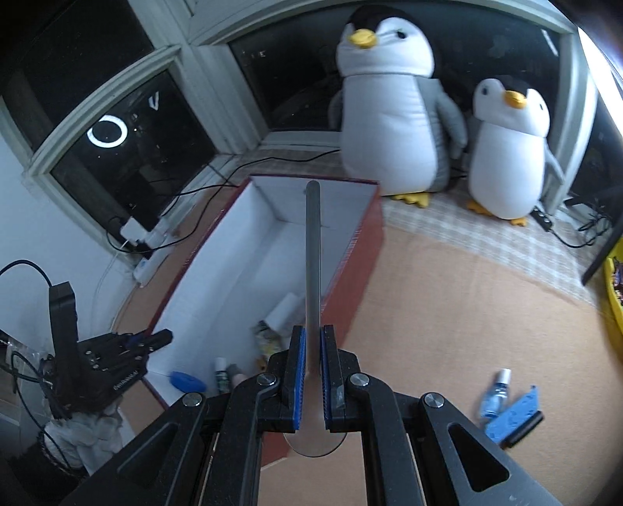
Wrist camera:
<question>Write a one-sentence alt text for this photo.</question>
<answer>A gripper holds a long spoon near an open red and white box, with two plush penguins by the windows behind it.</answer>
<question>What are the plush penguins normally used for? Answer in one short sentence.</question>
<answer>They are soft toys for cuddling, playing with or decoration.</answer>
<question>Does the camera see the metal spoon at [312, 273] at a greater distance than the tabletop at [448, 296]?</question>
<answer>nope</answer>
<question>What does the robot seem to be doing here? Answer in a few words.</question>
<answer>Moving a spoon at an open box</answer>
